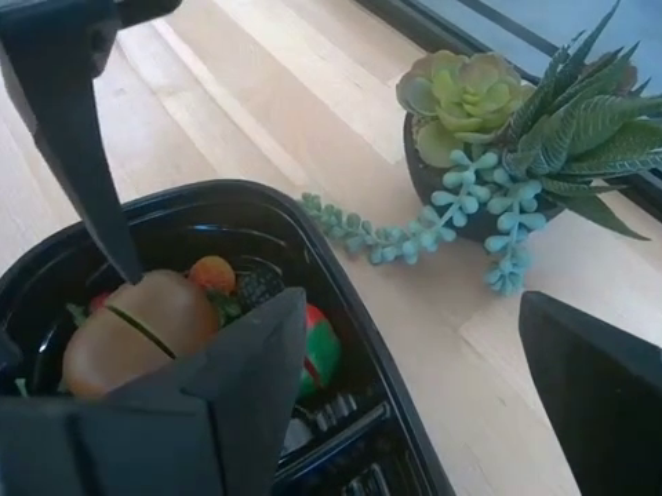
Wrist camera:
the green spiky potted plant at (517, 143) left/right from fingers (meters; use signs: + is left): -0.056
